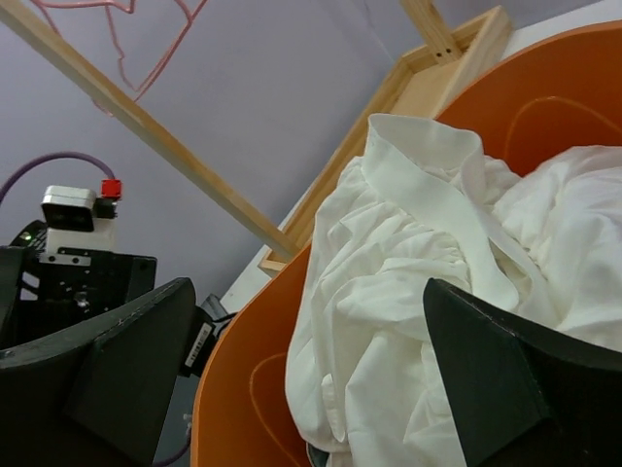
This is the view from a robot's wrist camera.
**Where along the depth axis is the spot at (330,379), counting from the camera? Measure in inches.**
9.4 inches

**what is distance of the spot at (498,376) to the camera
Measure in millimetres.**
93 millimetres

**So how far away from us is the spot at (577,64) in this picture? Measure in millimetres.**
262 millimetres

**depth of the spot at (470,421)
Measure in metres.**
0.108 metres

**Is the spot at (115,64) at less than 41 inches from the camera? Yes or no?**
Yes

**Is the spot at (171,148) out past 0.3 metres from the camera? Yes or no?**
Yes

